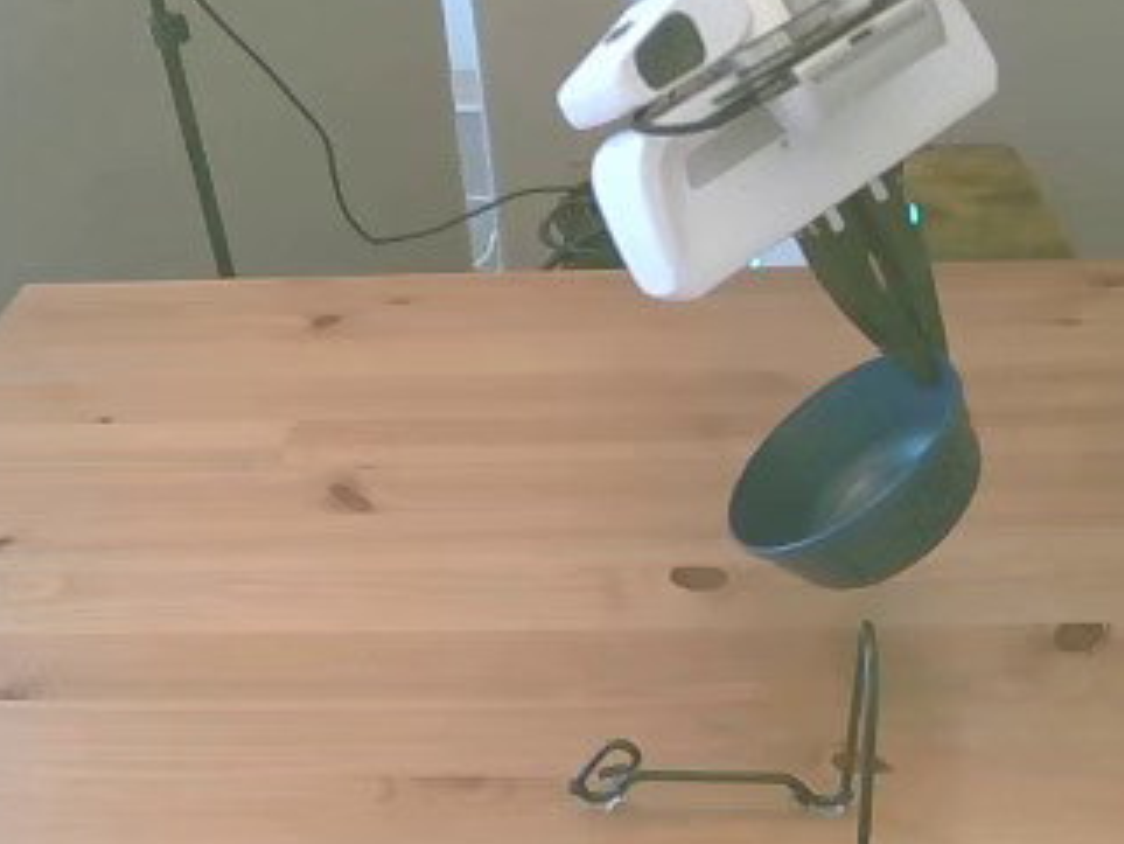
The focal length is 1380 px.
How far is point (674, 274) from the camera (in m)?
0.562
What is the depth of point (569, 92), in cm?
57.3
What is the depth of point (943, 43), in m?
0.618
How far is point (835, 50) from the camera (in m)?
0.598
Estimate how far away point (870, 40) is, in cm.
60.5
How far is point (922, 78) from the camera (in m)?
0.613
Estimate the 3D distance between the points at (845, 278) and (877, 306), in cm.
1.9
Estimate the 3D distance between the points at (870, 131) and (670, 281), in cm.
11.7
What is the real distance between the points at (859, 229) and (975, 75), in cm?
9.2
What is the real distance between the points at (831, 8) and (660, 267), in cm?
14.1
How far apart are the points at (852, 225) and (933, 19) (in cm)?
10.2
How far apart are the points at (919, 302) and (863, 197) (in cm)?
5.4
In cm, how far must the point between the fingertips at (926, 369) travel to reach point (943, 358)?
1.2
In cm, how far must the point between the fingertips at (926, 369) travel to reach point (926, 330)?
2.1
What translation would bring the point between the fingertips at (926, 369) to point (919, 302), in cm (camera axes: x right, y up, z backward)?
-0.6, 3.0, 1.4
